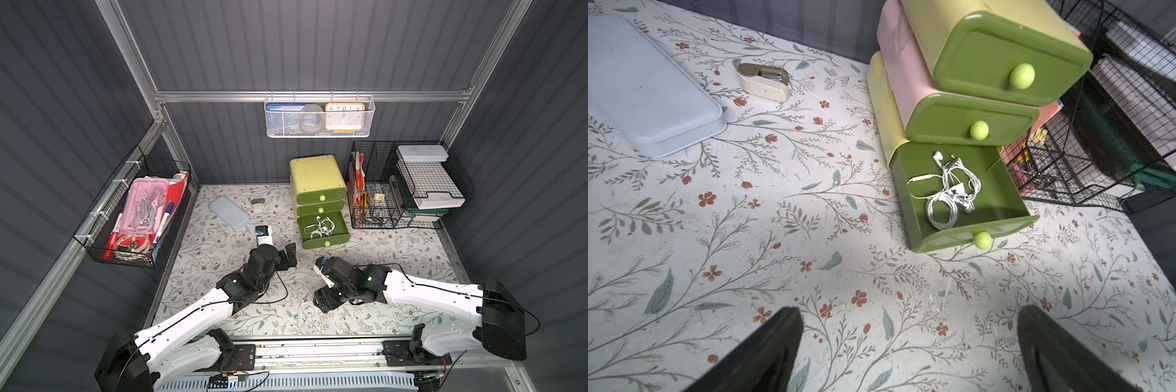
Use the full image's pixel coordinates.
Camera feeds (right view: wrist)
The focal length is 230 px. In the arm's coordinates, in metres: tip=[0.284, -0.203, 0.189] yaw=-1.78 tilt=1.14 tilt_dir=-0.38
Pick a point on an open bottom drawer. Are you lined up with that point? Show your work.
Open bottom drawer: at (1003, 196)
Spot straight below the gripper: (845, 347)
Offset right in the picture ≈ 0.234 m
Offset up in the picture ≈ 0.205 m
Picture right, in the arm's axes = (cos(yaw), sin(yaw)) = (cos(-1.78), sin(-1.78)) = (-0.208, -0.978)
Picture up, in the arm's axes = (-sin(yaw), cos(yaw)) = (0.978, -0.208)
Move = offset right * picture right + offset up * picture up = 0.234 * (-0.208, -0.978) + 0.205 * (0.978, -0.208) = (0.152, -0.271) m
New position = tip + move = (0.284, -0.203) + (0.152, -0.271) = (0.436, -0.474) m
Distance to move = sqrt(0.152^2 + (-0.271)^2) = 0.311 m
Lined up (within 0.02 m)? 0.311 >= 0.02, so no
